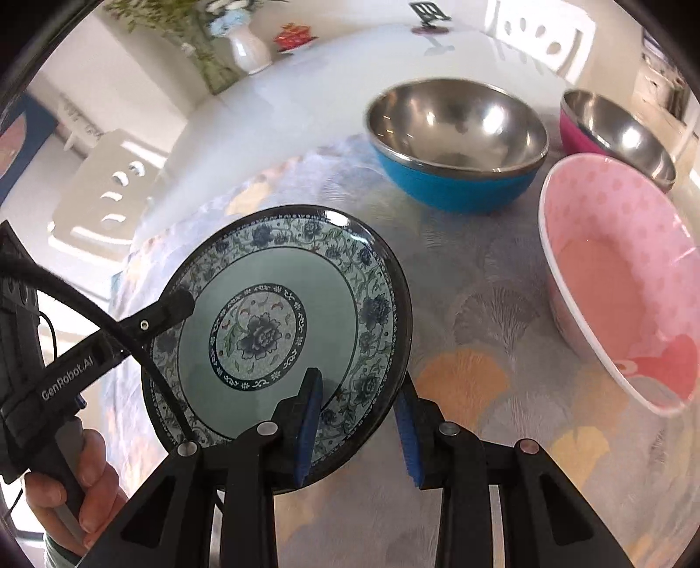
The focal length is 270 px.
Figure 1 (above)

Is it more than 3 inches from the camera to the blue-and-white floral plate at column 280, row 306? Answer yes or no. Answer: yes
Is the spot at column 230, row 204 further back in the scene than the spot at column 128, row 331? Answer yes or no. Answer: yes
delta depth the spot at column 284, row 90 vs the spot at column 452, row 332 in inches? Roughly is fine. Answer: 8 inches
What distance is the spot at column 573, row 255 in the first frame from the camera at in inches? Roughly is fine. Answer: 6 inches
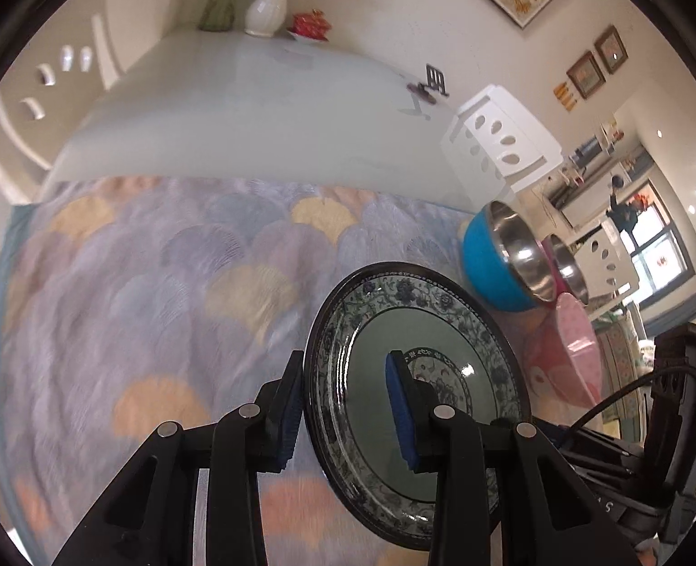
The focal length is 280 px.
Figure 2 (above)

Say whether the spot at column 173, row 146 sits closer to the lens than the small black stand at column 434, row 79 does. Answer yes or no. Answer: yes
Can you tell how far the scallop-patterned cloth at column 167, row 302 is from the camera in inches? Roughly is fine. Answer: 6 inches
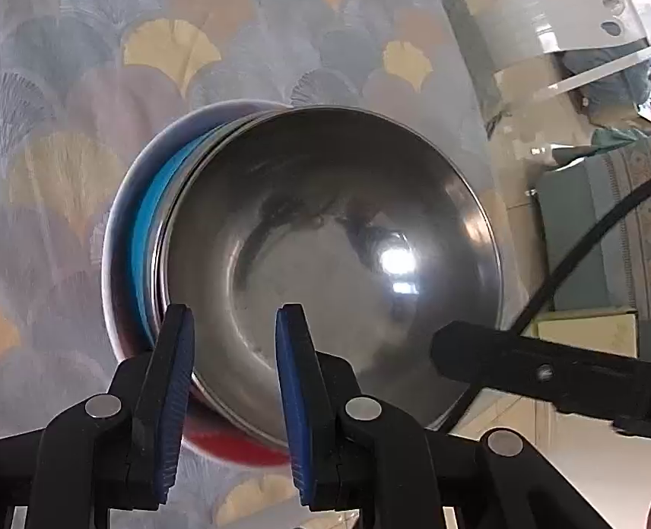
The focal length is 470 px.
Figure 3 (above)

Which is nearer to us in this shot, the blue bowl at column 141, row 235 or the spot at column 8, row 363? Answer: the blue bowl at column 141, row 235
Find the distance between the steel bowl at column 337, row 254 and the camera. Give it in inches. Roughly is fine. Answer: 7 inches
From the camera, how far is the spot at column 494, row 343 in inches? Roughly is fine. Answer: 6 inches
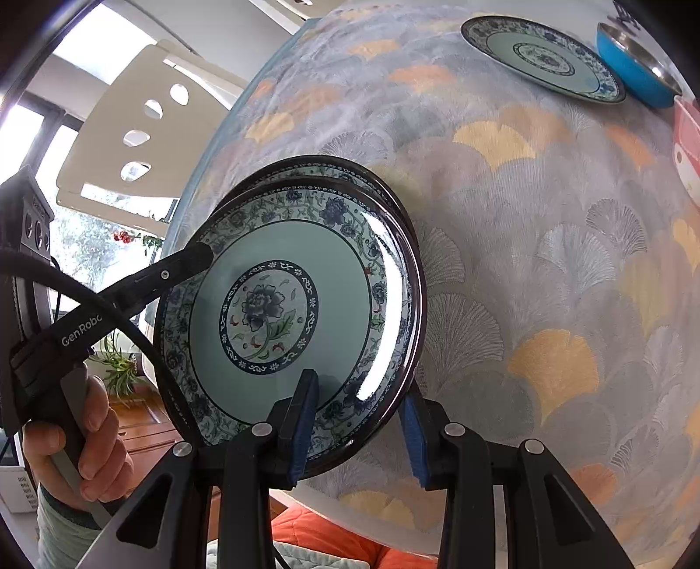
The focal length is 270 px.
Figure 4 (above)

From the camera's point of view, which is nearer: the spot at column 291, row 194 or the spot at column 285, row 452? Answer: the spot at column 285, row 452
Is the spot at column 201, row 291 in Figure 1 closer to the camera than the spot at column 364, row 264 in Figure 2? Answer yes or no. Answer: yes
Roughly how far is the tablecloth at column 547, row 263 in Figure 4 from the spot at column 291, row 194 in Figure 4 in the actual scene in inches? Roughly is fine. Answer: 6 inches
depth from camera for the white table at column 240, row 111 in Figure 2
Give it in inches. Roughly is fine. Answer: 10 inches
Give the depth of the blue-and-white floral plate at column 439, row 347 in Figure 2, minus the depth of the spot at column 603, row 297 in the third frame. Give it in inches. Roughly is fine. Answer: -60 inches
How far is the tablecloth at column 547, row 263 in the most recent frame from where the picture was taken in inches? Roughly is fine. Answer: 5 inches
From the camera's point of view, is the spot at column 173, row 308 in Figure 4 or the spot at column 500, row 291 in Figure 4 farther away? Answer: the spot at column 173, row 308 in Figure 4
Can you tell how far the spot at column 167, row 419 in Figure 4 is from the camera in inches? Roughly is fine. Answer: 44 inches
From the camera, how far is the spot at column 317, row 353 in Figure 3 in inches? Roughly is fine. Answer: 4 inches
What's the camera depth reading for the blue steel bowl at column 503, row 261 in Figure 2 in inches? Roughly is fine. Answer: 9 inches
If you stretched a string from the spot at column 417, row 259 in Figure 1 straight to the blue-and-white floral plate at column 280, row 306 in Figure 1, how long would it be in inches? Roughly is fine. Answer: 4 inches
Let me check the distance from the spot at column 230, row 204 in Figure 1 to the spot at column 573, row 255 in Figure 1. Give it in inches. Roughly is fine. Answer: 12 inches
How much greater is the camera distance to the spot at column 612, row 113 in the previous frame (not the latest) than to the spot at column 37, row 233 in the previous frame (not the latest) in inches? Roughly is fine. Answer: 90 inches
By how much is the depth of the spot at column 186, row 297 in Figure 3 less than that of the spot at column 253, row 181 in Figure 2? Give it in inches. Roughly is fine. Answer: 3 inches
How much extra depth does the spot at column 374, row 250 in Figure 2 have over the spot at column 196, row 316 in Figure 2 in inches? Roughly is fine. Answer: 3 inches
